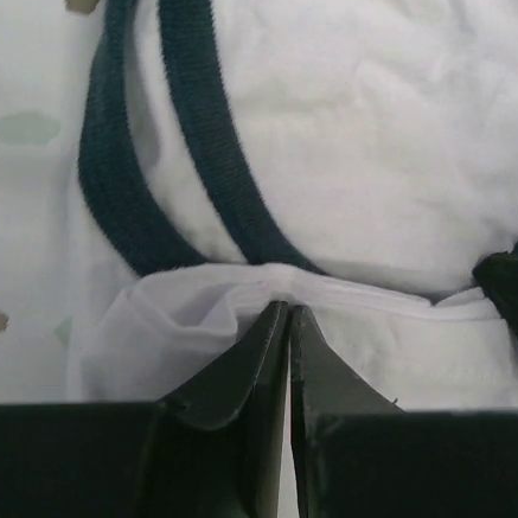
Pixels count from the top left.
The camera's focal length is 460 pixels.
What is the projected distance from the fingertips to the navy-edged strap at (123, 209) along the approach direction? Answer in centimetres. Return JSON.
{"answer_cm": 0.6}

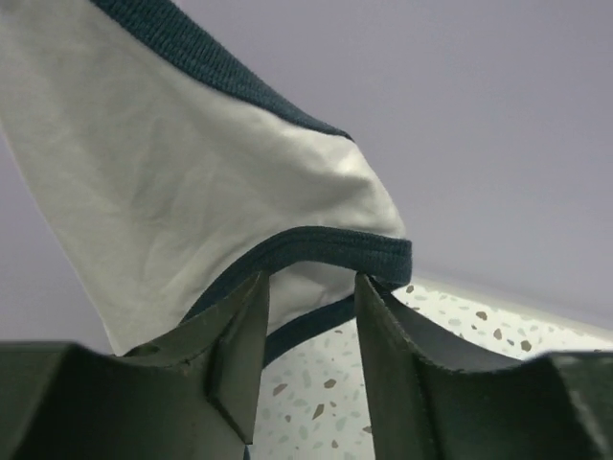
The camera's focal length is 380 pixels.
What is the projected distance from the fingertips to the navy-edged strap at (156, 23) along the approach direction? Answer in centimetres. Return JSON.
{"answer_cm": 6.6}

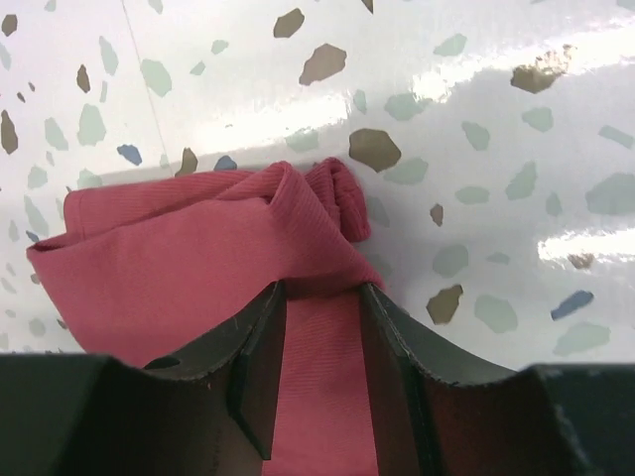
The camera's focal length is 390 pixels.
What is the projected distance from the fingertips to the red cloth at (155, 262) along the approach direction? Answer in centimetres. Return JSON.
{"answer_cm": 2.5}

